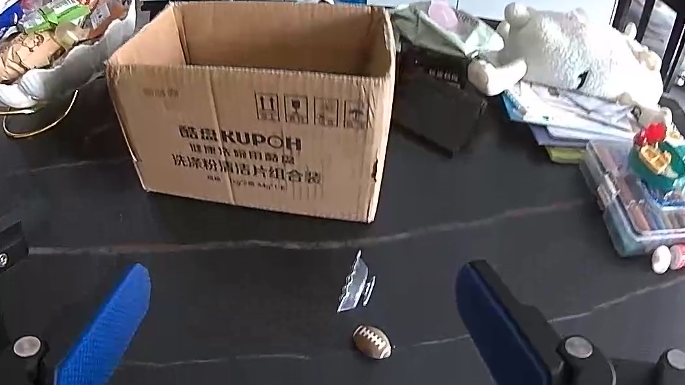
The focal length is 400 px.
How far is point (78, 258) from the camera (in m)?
0.337
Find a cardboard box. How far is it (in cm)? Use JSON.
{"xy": [246, 104], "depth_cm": 29.7}
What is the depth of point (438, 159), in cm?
42.7
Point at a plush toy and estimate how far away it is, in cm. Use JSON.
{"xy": [550, 48], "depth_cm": 43.7}
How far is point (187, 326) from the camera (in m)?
0.289
